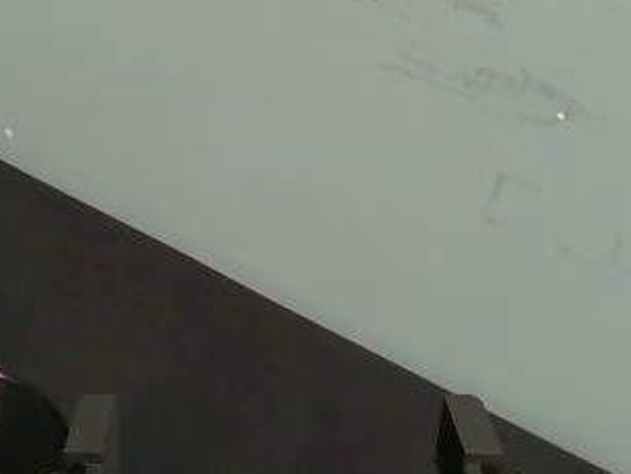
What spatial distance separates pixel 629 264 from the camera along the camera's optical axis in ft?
1.343

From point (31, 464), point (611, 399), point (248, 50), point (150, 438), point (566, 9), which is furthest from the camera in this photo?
point (611, 399)

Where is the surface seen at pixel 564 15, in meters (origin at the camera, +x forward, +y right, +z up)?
(0.366, 0.112, 0.101)

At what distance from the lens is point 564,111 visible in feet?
1.261

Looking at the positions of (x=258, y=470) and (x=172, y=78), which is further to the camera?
(x=172, y=78)

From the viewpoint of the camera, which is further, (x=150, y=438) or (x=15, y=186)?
(x=15, y=186)

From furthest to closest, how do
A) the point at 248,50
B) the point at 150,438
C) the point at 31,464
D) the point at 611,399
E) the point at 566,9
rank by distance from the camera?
the point at 611,399 > the point at 248,50 > the point at 566,9 > the point at 150,438 > the point at 31,464

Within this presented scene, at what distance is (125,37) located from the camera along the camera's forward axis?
1.363 feet

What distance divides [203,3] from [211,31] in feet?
0.049

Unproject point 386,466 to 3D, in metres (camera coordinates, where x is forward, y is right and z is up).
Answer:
(0.378, 0.032, -0.104)

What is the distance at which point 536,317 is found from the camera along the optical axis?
1.416 ft

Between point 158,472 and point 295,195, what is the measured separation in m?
0.169

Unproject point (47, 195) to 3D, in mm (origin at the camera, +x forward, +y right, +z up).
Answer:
(444, -151, 24)

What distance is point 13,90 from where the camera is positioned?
44.3cm

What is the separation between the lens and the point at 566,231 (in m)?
0.409

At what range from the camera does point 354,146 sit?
414mm

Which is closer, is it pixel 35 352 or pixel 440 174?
pixel 35 352

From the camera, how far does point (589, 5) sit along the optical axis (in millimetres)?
362

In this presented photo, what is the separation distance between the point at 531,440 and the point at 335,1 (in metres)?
0.255

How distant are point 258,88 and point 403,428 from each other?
0.184 metres

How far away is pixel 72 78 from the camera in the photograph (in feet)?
1.417

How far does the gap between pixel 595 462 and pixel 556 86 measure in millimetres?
213

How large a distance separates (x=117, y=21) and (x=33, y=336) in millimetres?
171
